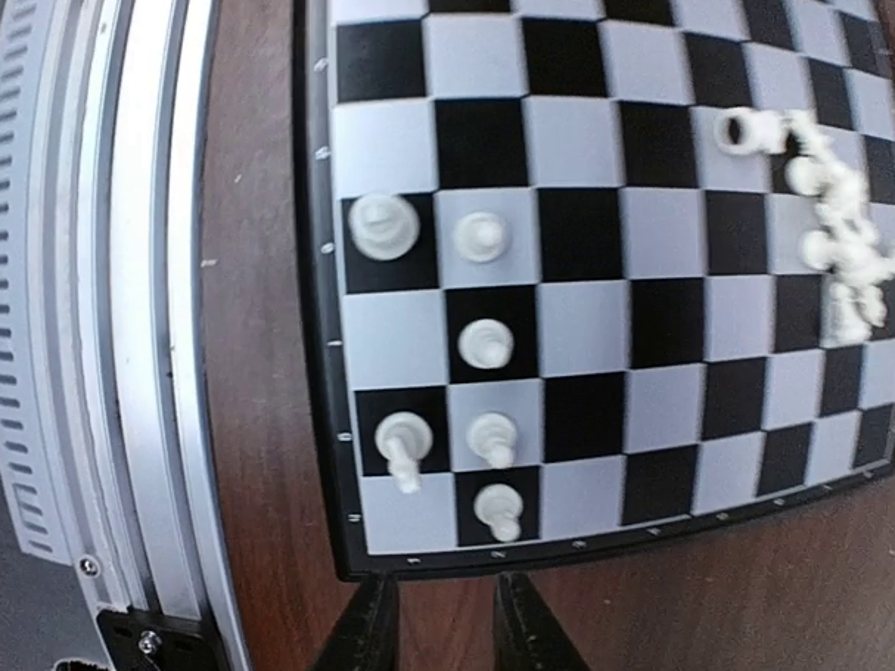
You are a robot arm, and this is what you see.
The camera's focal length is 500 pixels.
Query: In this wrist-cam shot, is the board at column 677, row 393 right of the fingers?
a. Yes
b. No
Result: a
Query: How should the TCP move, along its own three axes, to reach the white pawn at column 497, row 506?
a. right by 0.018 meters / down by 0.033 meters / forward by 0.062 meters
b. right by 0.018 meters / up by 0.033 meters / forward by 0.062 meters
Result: a
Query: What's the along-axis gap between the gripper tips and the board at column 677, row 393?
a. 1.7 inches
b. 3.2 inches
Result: b
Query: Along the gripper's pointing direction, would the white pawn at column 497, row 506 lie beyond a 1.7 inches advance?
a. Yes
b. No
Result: a
